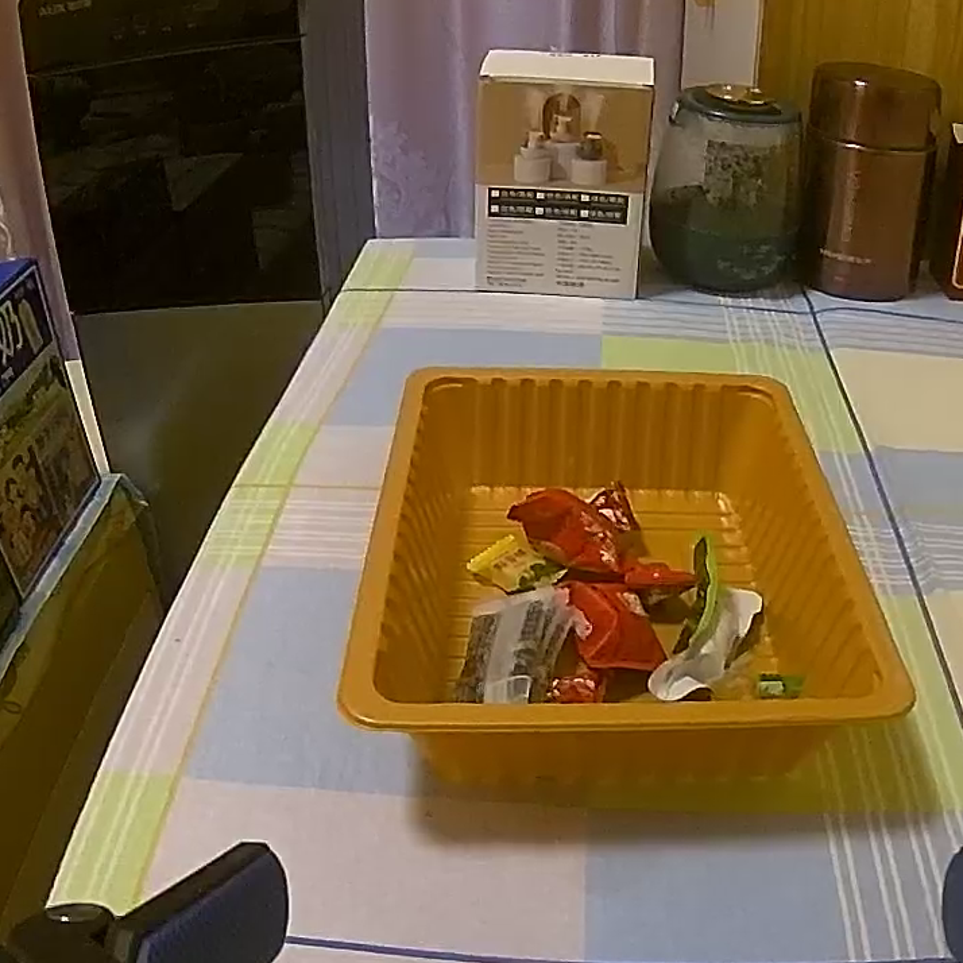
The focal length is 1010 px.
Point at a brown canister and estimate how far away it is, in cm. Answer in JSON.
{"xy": [871, 116], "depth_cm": 73.1}
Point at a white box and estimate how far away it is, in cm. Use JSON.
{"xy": [564, 123], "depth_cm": 70.0}
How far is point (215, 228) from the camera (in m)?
0.937
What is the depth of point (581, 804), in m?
0.406
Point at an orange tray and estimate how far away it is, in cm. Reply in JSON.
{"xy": [714, 457], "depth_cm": 57.8}
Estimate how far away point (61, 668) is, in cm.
93.8
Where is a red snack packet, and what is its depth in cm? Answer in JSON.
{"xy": [617, 634], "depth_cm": 45.0}
